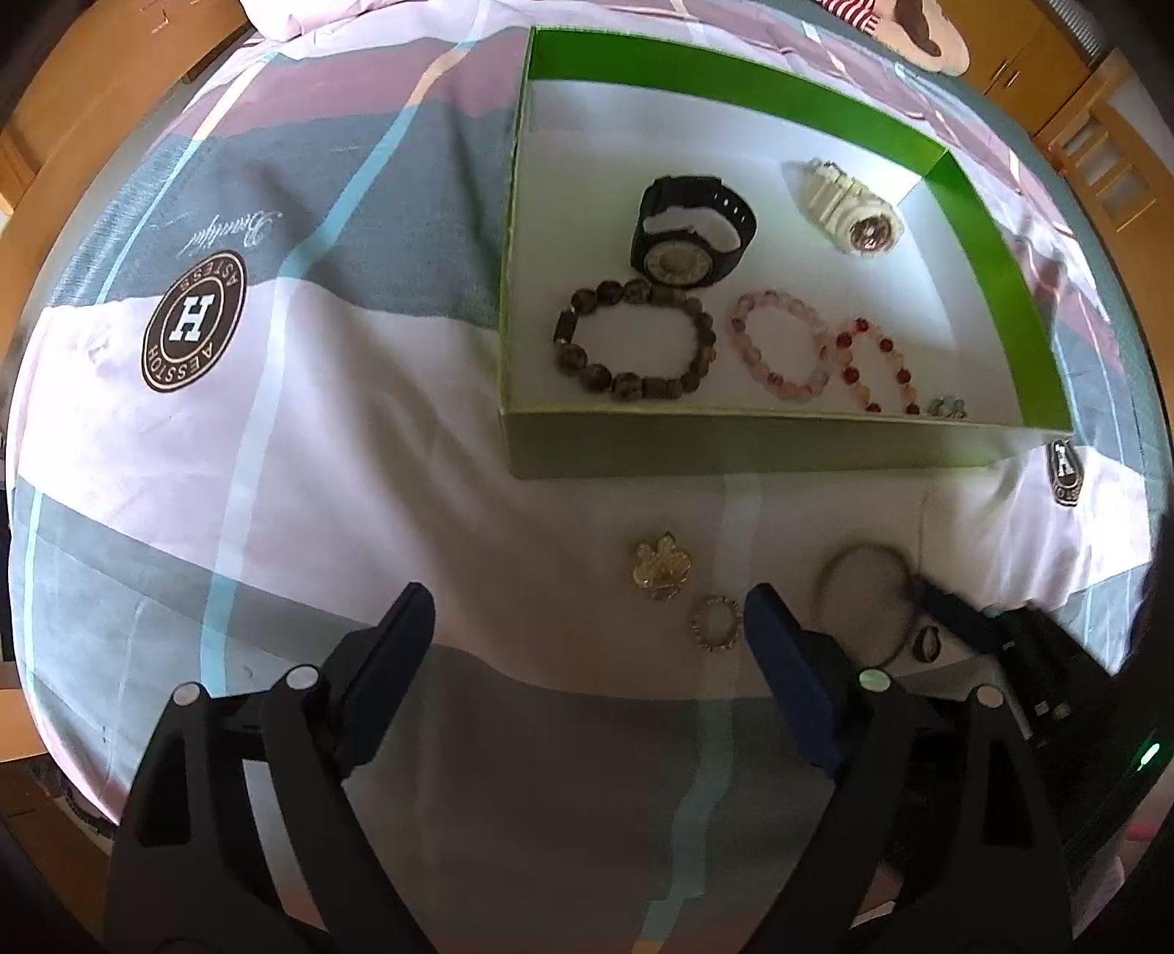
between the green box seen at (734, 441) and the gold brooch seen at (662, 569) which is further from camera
The gold brooch is the more distant one.
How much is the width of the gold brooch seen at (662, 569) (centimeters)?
Probably around 2.2 cm.
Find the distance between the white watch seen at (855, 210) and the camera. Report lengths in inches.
About 7.2 in.
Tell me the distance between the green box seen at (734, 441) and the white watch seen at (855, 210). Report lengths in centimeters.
Looks like 17.7 cm.
